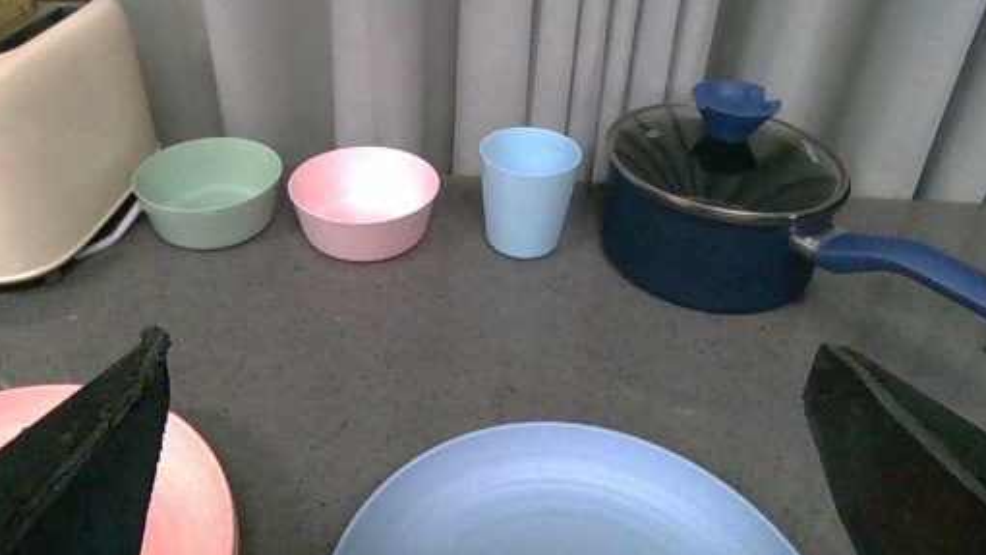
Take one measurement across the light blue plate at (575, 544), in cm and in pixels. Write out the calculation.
Actual span ≈ 20.6 cm
Edges: (343, 534), (782, 534)
Apparent span = 782 - 343 = 439 px
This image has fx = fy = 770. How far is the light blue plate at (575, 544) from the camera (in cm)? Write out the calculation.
Depth = focal length · actual span / apparent span = 770 · 20.6 / 439 = 36.1 cm
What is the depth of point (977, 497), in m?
0.073
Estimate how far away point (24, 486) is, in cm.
7.0
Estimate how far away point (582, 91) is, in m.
0.657
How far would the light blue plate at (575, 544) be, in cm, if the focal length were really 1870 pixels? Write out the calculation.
Depth = focal length · actual span / apparent span = 1870 · 20.6 / 439 = 87.7 cm
